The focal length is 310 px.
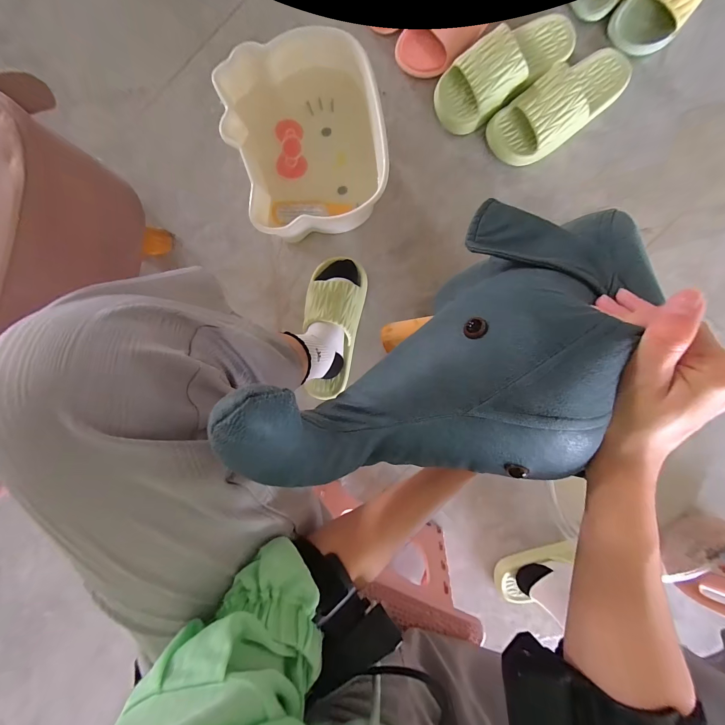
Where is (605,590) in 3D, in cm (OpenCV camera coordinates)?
(14.6, 13.7, 18.7)

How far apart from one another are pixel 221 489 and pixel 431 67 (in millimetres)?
704

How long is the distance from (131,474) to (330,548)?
0.155m

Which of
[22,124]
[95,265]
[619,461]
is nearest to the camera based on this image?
[619,461]

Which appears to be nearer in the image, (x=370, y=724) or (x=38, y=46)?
(x=370, y=724)

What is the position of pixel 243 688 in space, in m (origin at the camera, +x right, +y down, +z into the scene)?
(-0.061, 0.166, 0.158)

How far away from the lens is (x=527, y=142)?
0.523 meters

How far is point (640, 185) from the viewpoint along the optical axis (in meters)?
0.562

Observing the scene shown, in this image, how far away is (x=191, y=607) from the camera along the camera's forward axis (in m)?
0.207

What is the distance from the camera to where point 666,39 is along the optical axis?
51.1 cm

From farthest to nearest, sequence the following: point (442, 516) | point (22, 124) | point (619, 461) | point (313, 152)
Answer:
point (442, 516) > point (313, 152) > point (22, 124) > point (619, 461)

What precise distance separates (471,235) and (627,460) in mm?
185

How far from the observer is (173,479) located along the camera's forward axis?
162mm

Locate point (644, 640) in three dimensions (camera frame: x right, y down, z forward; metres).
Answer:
(0.158, 0.156, 0.174)

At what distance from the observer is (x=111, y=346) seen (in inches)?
6.01

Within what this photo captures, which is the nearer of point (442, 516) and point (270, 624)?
point (270, 624)

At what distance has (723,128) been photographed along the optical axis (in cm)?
53.3

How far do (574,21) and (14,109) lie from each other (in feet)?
2.644

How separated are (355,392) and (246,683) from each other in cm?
16.3

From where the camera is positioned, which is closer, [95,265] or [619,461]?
[619,461]

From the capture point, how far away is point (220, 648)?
0.171 metres

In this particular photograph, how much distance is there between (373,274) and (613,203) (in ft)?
1.438

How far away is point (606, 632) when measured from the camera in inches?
7.23
